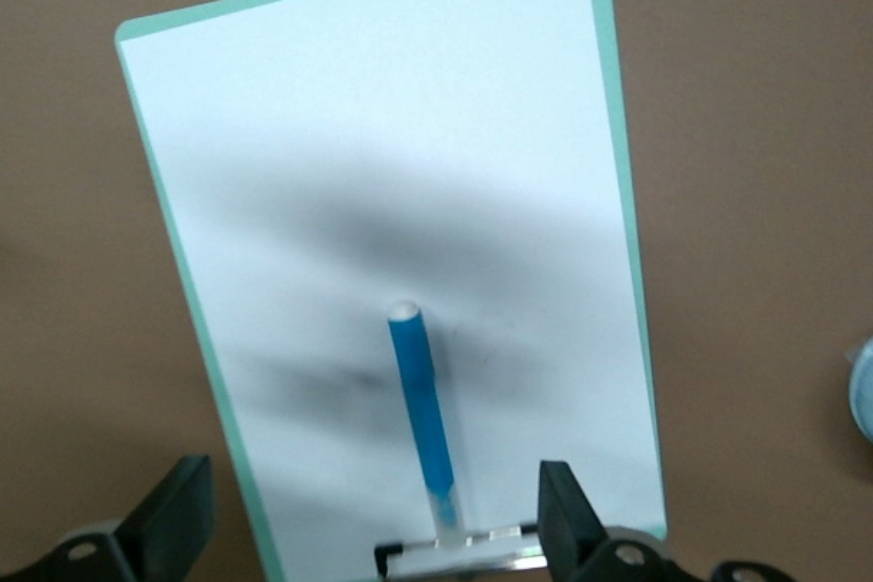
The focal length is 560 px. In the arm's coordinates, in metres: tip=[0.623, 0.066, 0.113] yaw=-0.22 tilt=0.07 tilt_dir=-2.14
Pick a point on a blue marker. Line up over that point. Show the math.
Blue marker: at (405, 319)
Going straight down, the gripper lands at: (398, 354)
Error right in the image ≈ 0.003 m
Error up in the image ≈ 0.017 m
Image right, in the arm's axes = (cos(yaw), sin(yaw)) = (cos(-0.22), sin(-0.22)) = (0.976, -0.218)
Image up, in the arm's axes = (-sin(yaw), cos(yaw)) = (0.218, 0.976)
Move = error right · image right + error up · image up = 0.003 · (0.976, -0.218) + 0.017 · (0.218, 0.976) = (0.007, 0.016) m
New position = tip + move = (0.623, 0.066) + (0.007, 0.016) = (0.630, 0.082) m
Distance to move = √(0.007² + 0.016²) = 0.017 m
Lined up to begin with (within 0.02 m)? 0.017 < 0.02, so yes
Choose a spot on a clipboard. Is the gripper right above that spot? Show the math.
Clipboard: at (374, 138)
Going straight down, the gripper lands at: (398, 354)
Error right in the image ≈ -0.011 m
Error up in the image ≈ 0.102 m
Image right, in the arm's axes = (cos(yaw), sin(yaw)) = (cos(-0.22), sin(-0.22)) = (0.976, -0.218)
Image up, in the arm's axes = (-sin(yaw), cos(yaw)) = (0.218, 0.976)
Move = error right · image right + error up · image up = -0.011 · (0.976, -0.218) + 0.102 · (0.218, 0.976) = (0.011, 0.102) m
New position = tip + move = (0.623, 0.066) + (0.011, 0.102) = (0.634, 0.168) m
Distance to move = √(0.011² + 0.102²) = 0.103 m
Lined up (within 0.02 m)? 0.103 ≥ 0.02, so no
